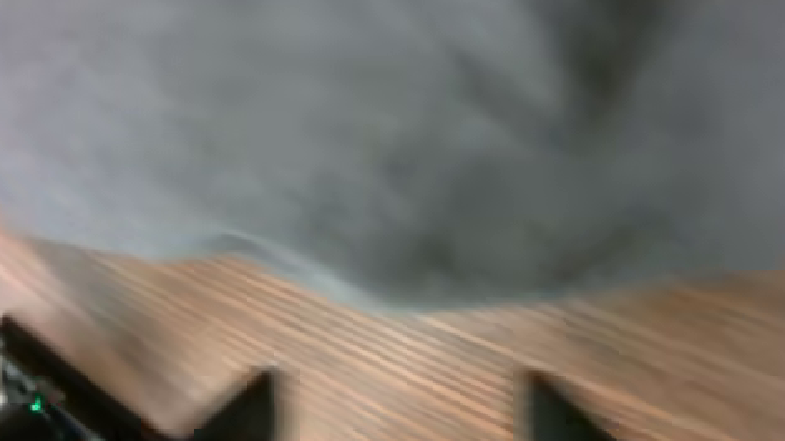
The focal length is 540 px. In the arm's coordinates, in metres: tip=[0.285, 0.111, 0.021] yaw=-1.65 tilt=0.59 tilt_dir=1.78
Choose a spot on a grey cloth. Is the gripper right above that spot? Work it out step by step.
Grey cloth: pixel (460, 103)
Spot straight below the gripper: (486, 280)
Offset right in the image ≈ -0.008 m
Offset up in the image ≈ 0.040 m
Image right, in the arm's axes = (cos(yaw), sin(yaw)) = (cos(-1.65), sin(-1.65)) = (-0.079, -0.997)
Image up, in the arm's axes = (-sin(yaw), cos(yaw)) = (0.997, -0.079)
Move = offset right × image right + offset up × image up = -0.008 × (-0.079, -0.997) + 0.040 × (0.997, -0.079) = (0.041, 0.005) m
Goal = tip + move = (0.285, 0.111) + (0.041, 0.005) = (0.326, 0.116) m
Distance to move = √(0.041² + 0.005²) = 0.041 m
Lined up (within 0.02 m)? 0.041 ≥ 0.02, so no
